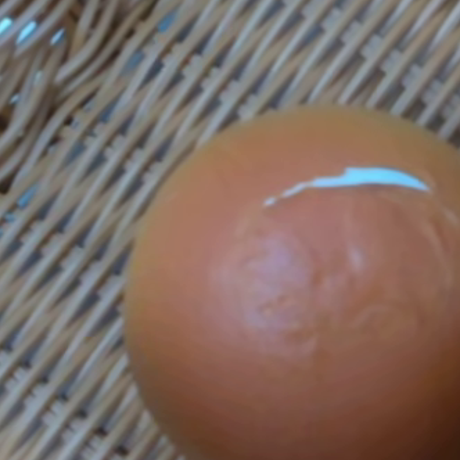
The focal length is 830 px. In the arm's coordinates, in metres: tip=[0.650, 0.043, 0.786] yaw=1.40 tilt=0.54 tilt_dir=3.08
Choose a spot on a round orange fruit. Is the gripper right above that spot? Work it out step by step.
Round orange fruit: at (331, 290)
Where the gripper would land: (272, 357)
Offset right in the picture ≈ 0.008 m
Offset up in the picture ≈ 0.010 m
Picture right, in the arm's axes = (cos(yaw), sin(yaw)) = (cos(1.40), sin(1.40)) = (0.170, 0.985)
Picture up, in the arm's axes = (-sin(yaw), cos(yaw)) = (-0.985, 0.170)
Move = offset right × picture right + offset up × picture up = 0.008 × (0.170, 0.985) + 0.010 × (-0.985, 0.170) = (-0.008, 0.010) m
New position = tip + move = (0.650, 0.043) + (-0.008, 0.010) = (0.642, 0.053) m
Length of the move = √((-0.008)² + 0.010²) = 0.013 m
Lined up (within 0.02 m)? 0.013 < 0.02, so yes
